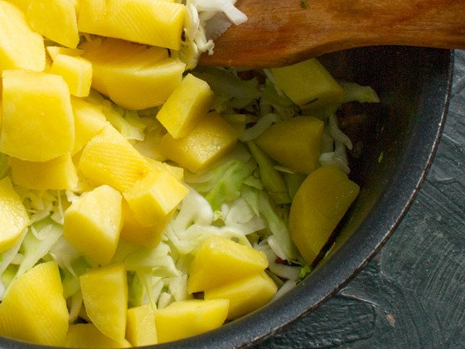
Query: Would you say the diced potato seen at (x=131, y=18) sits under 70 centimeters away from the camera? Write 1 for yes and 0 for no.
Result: 1
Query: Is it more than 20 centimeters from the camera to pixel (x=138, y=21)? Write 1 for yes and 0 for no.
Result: 1
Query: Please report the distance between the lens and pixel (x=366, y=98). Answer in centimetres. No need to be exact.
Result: Around 39 centimeters
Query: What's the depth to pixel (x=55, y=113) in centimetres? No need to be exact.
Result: Around 36 centimeters
